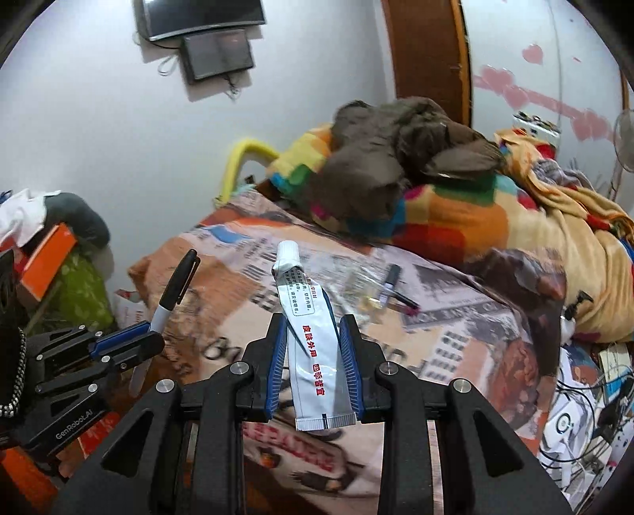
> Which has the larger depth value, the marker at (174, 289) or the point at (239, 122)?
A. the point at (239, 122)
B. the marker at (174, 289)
A.
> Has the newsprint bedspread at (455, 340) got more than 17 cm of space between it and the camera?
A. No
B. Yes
B.
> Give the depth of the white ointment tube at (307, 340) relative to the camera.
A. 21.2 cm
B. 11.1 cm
B.
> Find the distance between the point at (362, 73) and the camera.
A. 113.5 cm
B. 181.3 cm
B.
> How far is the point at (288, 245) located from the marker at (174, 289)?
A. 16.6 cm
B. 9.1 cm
B.
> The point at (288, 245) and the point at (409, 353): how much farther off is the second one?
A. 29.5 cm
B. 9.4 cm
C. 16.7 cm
C.
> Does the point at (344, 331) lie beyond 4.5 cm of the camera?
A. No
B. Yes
B.
